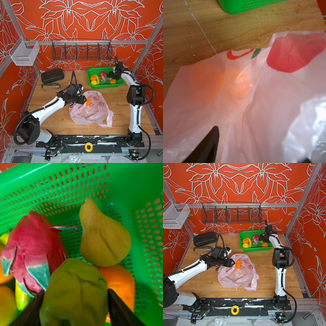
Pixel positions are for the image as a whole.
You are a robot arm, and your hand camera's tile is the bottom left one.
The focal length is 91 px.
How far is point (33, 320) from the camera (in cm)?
7.1
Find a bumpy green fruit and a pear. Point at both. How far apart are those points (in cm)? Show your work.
Bumpy green fruit: pixel (73, 282), depth ≈ 7.0 cm
Pear: pixel (103, 237), depth ≈ 10.9 cm
Difference in the image plane ≈ 4.9 cm
Depth difference = 10.9 - 7.0 = 3.9 cm
Distance = √(difference in the image plane² + depth difference²) = √(4.9² + 3.9²) = 6.3 cm
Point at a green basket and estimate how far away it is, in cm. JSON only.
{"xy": [160, 233], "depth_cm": 11.4}
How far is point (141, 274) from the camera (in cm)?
15.1
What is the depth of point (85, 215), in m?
0.109
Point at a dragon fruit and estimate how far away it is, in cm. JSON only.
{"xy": [33, 247], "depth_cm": 11.2}
